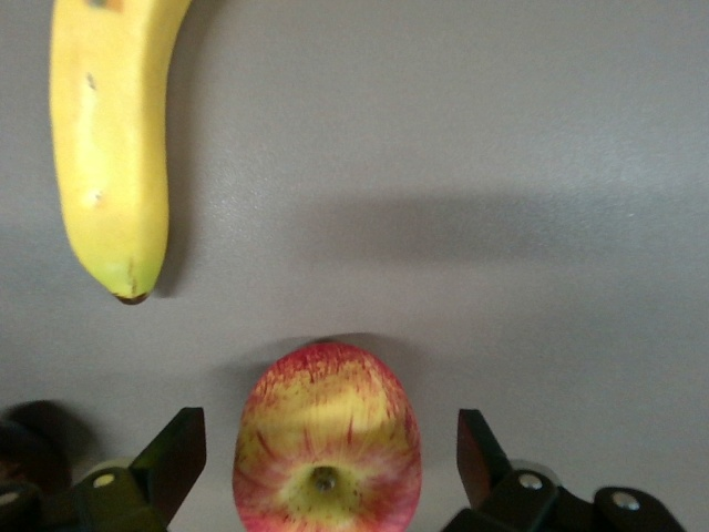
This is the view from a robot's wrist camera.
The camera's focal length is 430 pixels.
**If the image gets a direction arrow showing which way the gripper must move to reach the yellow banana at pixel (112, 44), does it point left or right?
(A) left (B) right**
A

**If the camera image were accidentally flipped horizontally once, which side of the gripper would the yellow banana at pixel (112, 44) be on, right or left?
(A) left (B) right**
B

